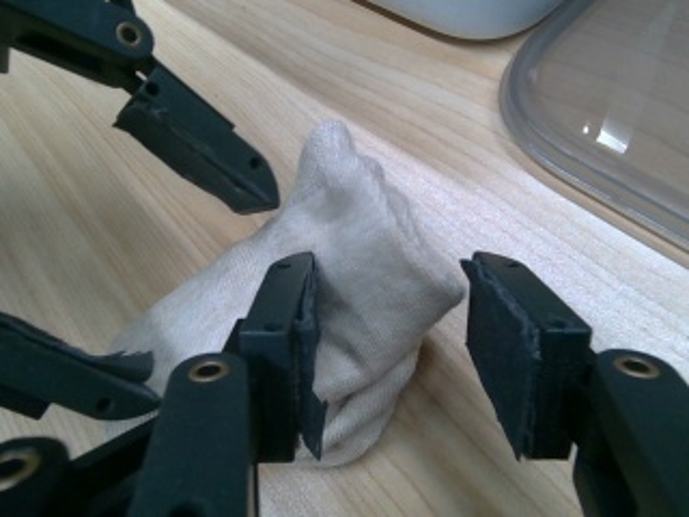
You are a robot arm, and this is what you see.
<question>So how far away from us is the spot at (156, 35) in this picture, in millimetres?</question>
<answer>212 mm</answer>
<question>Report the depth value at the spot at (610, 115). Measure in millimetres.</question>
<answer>140 mm</answer>
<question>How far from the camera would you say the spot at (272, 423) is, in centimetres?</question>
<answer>6.5 cm</answer>
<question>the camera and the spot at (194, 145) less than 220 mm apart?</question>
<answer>yes</answer>
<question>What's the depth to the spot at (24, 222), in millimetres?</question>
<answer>178 mm</answer>
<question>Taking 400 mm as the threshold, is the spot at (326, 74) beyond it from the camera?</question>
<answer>no</answer>
